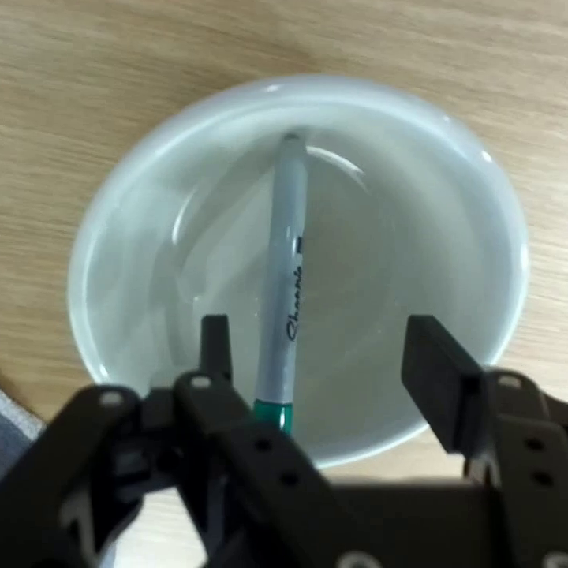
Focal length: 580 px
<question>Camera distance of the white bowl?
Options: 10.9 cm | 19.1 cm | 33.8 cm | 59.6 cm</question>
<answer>19.1 cm</answer>
